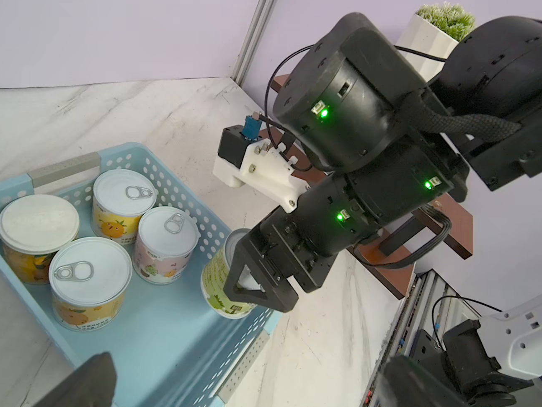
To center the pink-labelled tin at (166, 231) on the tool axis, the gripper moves 110 millimetres to the left and 95 millimetres down.
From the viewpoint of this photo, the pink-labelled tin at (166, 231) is 359 millimetres away.
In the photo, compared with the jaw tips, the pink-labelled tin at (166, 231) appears higher.
